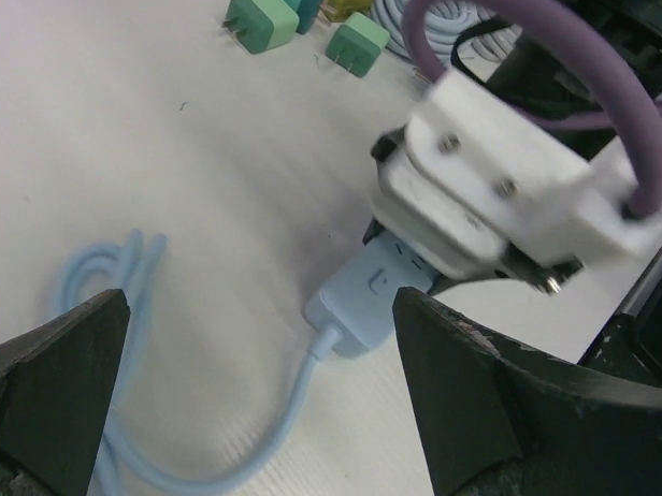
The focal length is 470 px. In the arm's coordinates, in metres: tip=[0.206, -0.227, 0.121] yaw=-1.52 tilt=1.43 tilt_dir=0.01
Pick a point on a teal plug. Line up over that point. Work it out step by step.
Teal plug: at (358, 42)
Spot straight below the gripper: (200, 382)
Offset right in the picture ≈ 0.108 m
Offset up in the picture ≈ 0.275 m
Picture right, in the arm's axes = (cos(yaw), sin(yaw)) = (cos(-1.52), sin(-1.52)) = (0.051, -0.999)
Picture up, in the arm's axes = (-sin(yaw), cos(yaw)) = (0.999, 0.051)
Move = offset right × picture right + offset up × picture up = 0.108 × (0.051, -0.999) + 0.275 × (0.999, 0.051) = (0.280, -0.094) m
Target = tip + move = (0.206, -0.227) + (0.280, -0.094) = (0.486, -0.321) m
Distance to move = √(0.280² + (-0.094)²) = 0.295 m
Lined up already (within 0.02 m)? 0.295 ≥ 0.02, so no
